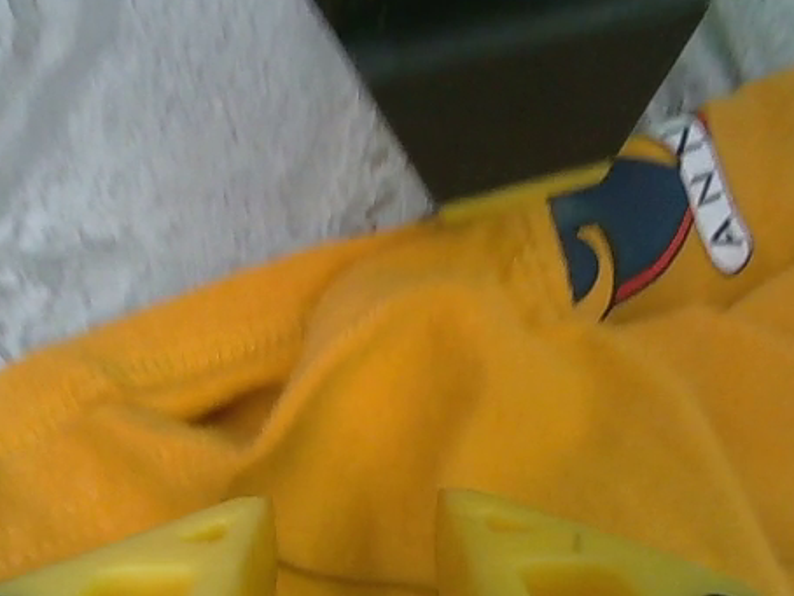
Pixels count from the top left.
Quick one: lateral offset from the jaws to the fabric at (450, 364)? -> Right by 2.0 cm
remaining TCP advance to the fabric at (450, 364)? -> Roughly 5.2 cm
